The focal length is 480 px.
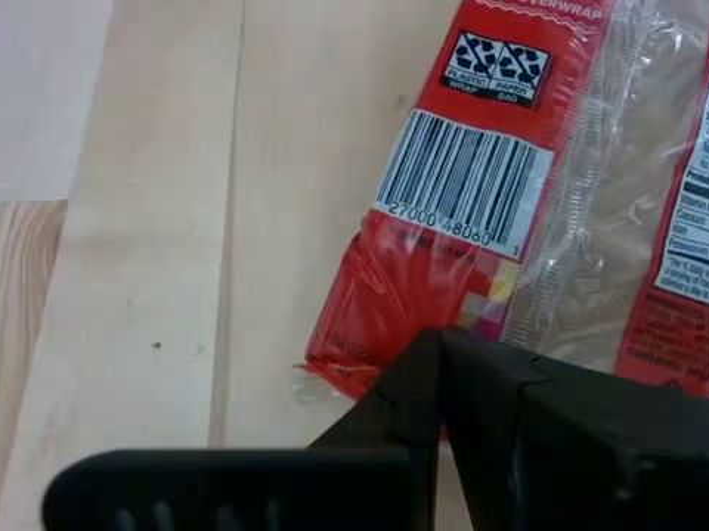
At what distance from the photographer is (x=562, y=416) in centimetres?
5.3

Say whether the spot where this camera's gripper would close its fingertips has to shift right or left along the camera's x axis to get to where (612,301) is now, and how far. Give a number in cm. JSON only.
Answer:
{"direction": "right", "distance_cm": 4.2}

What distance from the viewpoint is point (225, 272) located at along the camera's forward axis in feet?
0.481

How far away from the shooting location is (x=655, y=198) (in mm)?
111

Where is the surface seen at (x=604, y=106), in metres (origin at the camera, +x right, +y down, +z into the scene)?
(0.064, -0.040, 0.117)

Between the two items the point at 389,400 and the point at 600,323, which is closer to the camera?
the point at 389,400

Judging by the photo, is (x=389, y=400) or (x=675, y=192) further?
(x=675, y=192)

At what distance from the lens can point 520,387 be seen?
2.57 inches

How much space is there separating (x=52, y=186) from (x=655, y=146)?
0.177 meters

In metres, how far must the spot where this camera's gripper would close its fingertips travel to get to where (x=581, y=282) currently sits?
0.038

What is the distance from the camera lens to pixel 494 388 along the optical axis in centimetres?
7.4

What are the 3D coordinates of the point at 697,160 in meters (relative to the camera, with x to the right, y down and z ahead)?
(0.083, -0.026, 0.109)

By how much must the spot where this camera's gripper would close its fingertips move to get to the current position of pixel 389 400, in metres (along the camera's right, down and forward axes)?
(-0.013, 0.000, -0.037)

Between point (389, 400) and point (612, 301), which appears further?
point (612, 301)

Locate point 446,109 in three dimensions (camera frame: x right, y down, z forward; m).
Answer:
(0.023, -0.039, 0.117)

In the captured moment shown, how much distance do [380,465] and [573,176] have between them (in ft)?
0.326

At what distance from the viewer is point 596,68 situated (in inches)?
4.63

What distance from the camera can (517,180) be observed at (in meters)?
0.112

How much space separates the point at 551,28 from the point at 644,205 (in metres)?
0.051

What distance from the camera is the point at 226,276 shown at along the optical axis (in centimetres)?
14.6

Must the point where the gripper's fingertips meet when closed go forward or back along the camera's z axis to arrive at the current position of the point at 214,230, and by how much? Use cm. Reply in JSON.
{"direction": "forward", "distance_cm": 4.2}

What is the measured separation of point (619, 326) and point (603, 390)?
53 millimetres

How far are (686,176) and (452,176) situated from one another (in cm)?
5.7

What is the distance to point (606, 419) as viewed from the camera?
5.1cm
